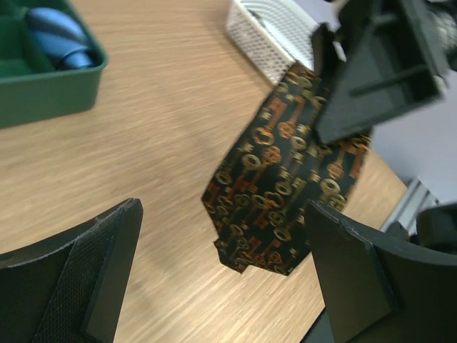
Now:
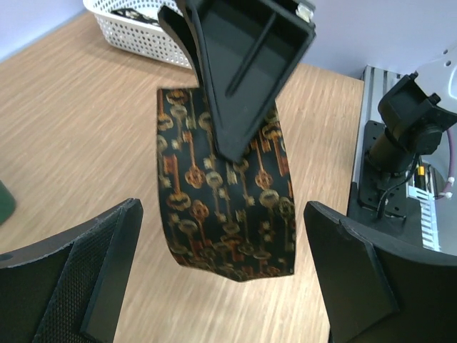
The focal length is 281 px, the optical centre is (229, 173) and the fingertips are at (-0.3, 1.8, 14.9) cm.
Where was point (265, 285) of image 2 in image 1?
[252, 294]
